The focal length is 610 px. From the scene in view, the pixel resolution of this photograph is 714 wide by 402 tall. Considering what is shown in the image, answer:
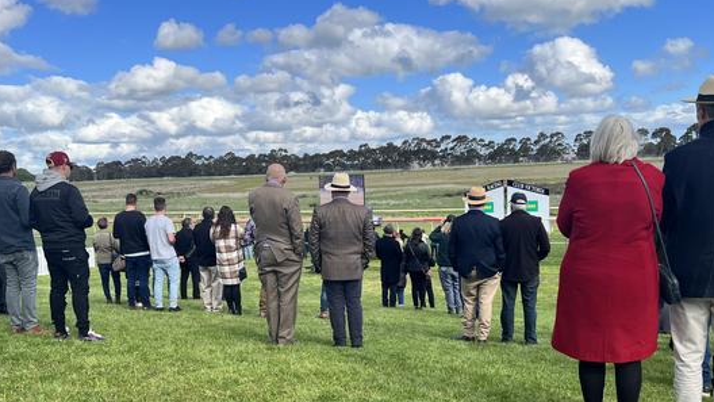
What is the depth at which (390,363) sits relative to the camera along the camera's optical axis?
602 cm

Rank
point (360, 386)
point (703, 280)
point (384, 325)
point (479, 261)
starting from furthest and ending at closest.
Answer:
point (384, 325) > point (479, 261) > point (360, 386) > point (703, 280)

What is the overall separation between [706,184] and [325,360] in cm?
369

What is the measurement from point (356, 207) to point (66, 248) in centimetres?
308

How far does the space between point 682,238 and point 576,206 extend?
0.69m

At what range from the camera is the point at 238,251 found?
10276 millimetres

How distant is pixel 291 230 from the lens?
6.80 m

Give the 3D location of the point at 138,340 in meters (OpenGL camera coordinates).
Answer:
(-2.43, -1.55, -6.75)

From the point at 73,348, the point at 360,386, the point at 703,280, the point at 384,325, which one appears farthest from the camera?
the point at 384,325

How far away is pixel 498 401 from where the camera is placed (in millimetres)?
4804

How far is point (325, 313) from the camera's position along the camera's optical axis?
11.3 meters

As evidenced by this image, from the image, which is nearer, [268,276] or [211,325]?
[268,276]

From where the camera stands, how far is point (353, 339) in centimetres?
701

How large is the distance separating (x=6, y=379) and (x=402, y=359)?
11.9ft

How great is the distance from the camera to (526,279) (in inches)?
309

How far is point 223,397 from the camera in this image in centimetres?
467

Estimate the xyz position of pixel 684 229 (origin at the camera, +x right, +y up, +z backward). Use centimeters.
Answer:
(206, -18, -375)

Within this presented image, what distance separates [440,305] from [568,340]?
12341 mm

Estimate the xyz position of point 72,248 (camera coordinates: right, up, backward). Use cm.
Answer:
(-296, -49, -635)

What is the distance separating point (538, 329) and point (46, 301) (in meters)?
9.63

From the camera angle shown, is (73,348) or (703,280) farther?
(73,348)

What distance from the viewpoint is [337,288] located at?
6932 mm

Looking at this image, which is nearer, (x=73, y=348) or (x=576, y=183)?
(x=576, y=183)
